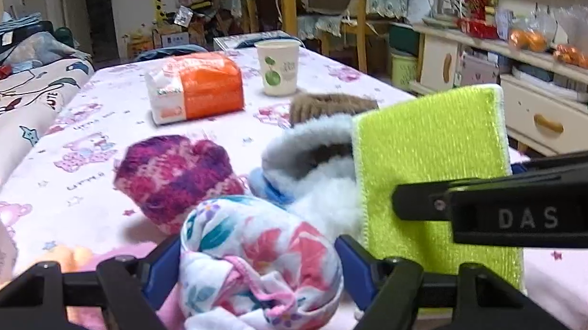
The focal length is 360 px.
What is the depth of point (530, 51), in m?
1.02
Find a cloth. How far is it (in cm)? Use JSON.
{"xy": [166, 175], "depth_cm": 22.8}
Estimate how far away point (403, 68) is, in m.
1.82
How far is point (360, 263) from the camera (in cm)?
11.0
